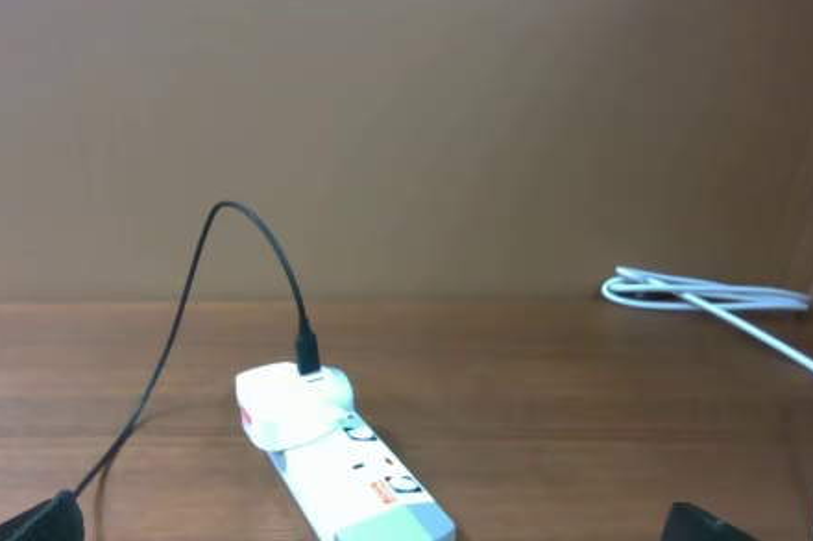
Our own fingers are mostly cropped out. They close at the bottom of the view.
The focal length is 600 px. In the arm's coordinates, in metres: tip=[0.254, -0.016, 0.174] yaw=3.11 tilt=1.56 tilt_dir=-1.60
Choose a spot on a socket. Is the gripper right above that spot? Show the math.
Socket: pixel (348, 482)
Going straight down, the gripper lands: below the image
Offset right in the image ≈ -0.010 m
Offset up in the image ≈ 0.199 m
Image right, in the arm's axes = (cos(yaw), sin(yaw)) = (cos(3.11), sin(3.11)) = (-1.000, 0.032)
Image up, in the arm's axes = (-sin(yaw), cos(yaw)) = (-0.032, -1.000)
Move = offset right × image right + offset up × image up = -0.010 × (-1.000, 0.032) + 0.199 × (-0.032, -1.000) = (0.004, -0.199) m
Goal = tip + move = (0.254, -0.016) + (0.004, -0.199) = (0.258, -0.215) m
Length of the move = √(0.004² + (-0.199)²) = 0.199 m
Lined up (within 0.02 m)? 0.199 ≥ 0.02, so no
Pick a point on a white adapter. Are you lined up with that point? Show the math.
White adapter: pixel (285, 405)
Going straight down, the gripper lands: below the image
Offset right in the image ≈ -0.050 m
Offset up in the image ≈ 0.233 m
Image right, in the arm's axes = (cos(yaw), sin(yaw)) = (cos(3.11), sin(3.11)) = (-1.000, 0.032)
Image up, in the arm's axes = (-sin(yaw), cos(yaw)) = (-0.032, -1.000)
Move = offset right × image right + offset up × image up = -0.050 × (-1.000, 0.032) + 0.233 × (-0.032, -1.000) = (0.043, -0.235) m
Goal = tip + move = (0.254, -0.016) + (0.043, -0.235) = (0.297, -0.251) m
Length of the move = √(0.043² + (-0.235)²) = 0.239 m
Lined up (within 0.02 m)? 0.239 ≥ 0.02, so no
